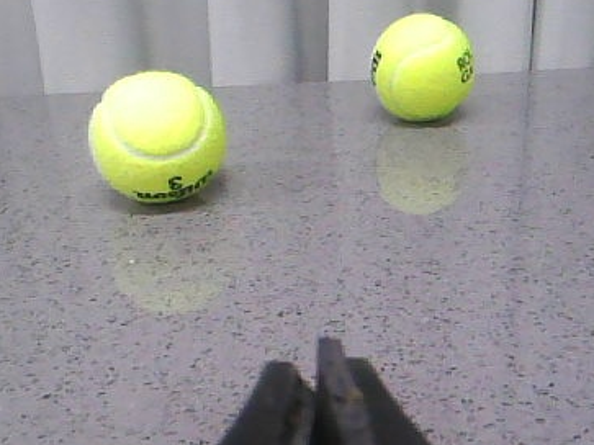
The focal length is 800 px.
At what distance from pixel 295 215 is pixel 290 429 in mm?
298

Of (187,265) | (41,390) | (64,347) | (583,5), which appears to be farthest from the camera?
(583,5)

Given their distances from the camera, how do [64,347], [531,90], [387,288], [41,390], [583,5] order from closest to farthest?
1. [41,390]
2. [64,347]
3. [387,288]
4. [531,90]
5. [583,5]

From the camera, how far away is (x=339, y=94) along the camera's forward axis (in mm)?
607

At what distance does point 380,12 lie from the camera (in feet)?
2.059

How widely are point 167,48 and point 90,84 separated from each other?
0.068 metres

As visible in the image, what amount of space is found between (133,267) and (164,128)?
0.240 feet

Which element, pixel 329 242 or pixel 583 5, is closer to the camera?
pixel 329 242

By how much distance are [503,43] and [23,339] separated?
0.463 meters

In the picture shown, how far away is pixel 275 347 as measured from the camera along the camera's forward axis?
0.934 feet

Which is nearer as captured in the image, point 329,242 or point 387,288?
point 387,288

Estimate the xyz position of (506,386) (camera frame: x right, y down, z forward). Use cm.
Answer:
(6.7, 5.3, 25.6)

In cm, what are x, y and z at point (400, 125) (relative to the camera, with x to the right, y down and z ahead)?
(6.7, -6.4, 52.4)

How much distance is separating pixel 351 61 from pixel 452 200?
27.0cm

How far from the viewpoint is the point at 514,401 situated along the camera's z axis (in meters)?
0.248

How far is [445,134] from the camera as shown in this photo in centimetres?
50.0

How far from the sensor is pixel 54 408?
0.260 meters

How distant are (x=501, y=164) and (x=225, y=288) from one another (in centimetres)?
19.4

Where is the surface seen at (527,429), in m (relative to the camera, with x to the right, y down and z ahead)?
(0.068, 0.061, 0.236)

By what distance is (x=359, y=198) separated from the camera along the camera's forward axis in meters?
0.409

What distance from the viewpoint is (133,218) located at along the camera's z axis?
0.402 meters

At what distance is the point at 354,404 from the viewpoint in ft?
0.332

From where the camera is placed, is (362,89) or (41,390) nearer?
(41,390)
